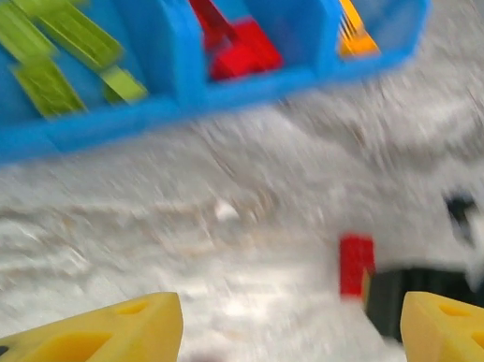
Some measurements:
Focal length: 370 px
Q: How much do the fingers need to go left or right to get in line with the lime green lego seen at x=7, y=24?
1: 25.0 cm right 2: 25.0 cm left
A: 2: 25.0 cm left
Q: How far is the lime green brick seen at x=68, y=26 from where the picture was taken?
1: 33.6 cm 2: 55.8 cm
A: 1: 33.6 cm
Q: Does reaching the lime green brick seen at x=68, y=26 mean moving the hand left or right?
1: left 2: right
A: 1: left
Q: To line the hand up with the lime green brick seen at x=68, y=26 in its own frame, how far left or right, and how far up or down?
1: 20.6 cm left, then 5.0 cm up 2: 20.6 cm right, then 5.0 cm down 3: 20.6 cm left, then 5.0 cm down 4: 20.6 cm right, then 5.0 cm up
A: 1: 20.6 cm left, then 5.0 cm up
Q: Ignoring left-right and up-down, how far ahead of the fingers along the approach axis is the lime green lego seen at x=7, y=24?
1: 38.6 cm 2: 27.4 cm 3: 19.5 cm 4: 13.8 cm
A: 2: 27.4 cm
